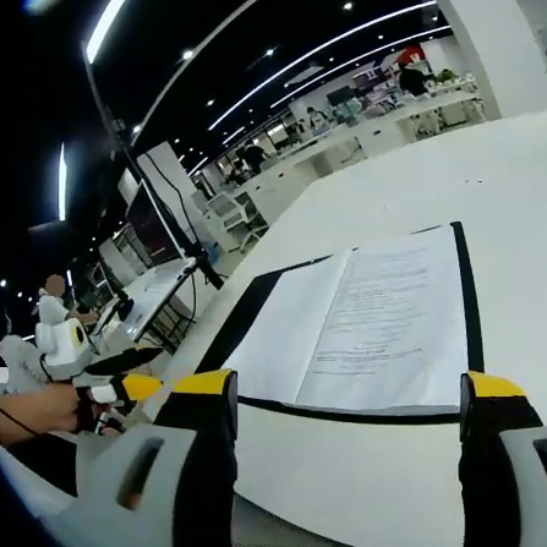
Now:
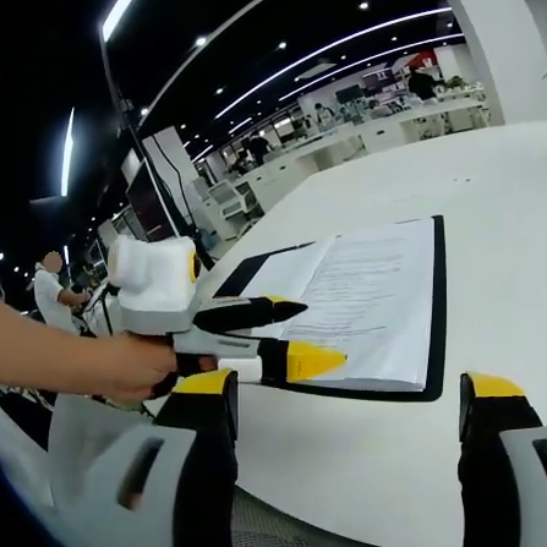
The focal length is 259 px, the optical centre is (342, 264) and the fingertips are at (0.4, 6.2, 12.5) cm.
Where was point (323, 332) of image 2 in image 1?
[357, 357]
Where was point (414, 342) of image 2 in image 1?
[454, 362]
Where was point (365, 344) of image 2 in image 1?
[404, 369]
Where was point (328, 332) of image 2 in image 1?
[362, 357]
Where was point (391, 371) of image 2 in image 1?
[435, 395]
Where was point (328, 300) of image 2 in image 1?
[356, 322]
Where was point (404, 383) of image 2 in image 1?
[448, 406]
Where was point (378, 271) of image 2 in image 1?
[405, 287]
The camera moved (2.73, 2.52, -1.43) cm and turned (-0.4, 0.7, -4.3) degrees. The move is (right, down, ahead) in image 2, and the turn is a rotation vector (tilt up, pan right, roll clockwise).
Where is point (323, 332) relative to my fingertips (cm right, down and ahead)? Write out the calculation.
In image 1: (357, 357)
Lens distortion: too large to triangulate
Estimated depth ≈ 29.5 cm
Right of the camera ≈ -2.2 cm
Down from the camera ≈ 7.9 cm
From the fingertips = (right, down, depth) − fingertips = (-2.2, 7.9, 29.5) − (0.4, 6.2, 12.5) = (-2.6, 1.7, 17.0) cm
Between the fingers? no
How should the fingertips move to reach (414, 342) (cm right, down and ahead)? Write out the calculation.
In image 1: (454, 362)
Lens distortion: too large to triangulate
Estimated depth ≈ 23.2 cm
Right of the camera ≈ 6.8 cm
Down from the camera ≈ 7.4 cm
From the fingertips = (right, down, depth) − fingertips = (6.8, 7.4, 23.2) − (0.4, 6.2, 12.5) = (6.4, 1.2, 10.7) cm
Between the fingers? no
